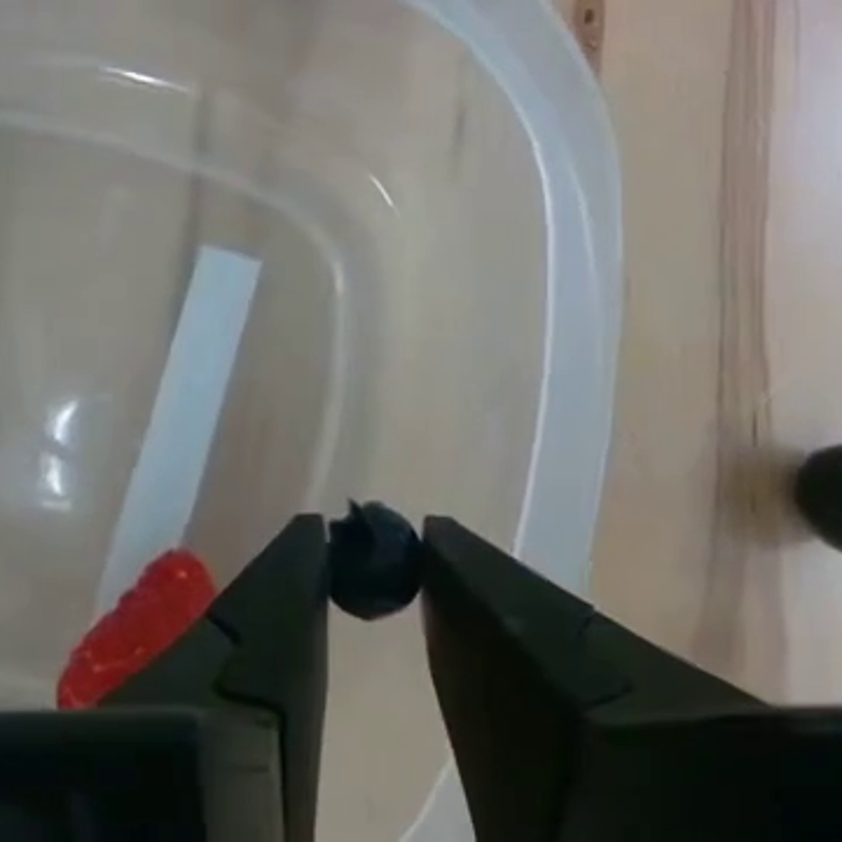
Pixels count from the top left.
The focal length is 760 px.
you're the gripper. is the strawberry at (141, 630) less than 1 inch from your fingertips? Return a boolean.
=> false
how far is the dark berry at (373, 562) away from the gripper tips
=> ~0.8 centimetres
